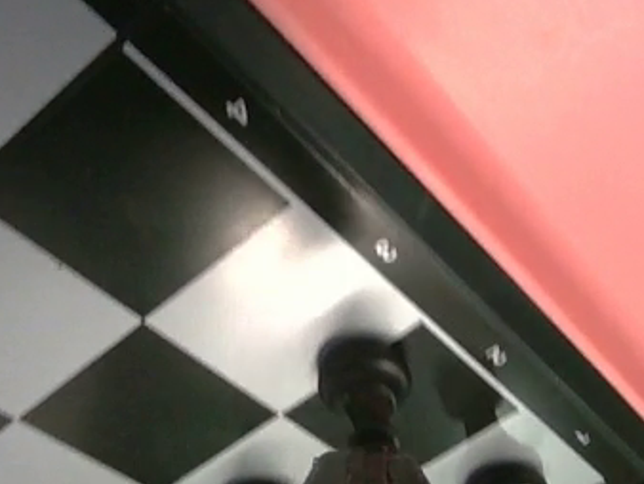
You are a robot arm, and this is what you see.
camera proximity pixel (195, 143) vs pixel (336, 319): pixel (195, 143)
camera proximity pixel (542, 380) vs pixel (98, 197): pixel (98, 197)
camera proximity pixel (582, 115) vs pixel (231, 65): pixel (231, 65)
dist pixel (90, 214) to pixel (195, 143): 1.9cm
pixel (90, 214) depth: 10.7cm
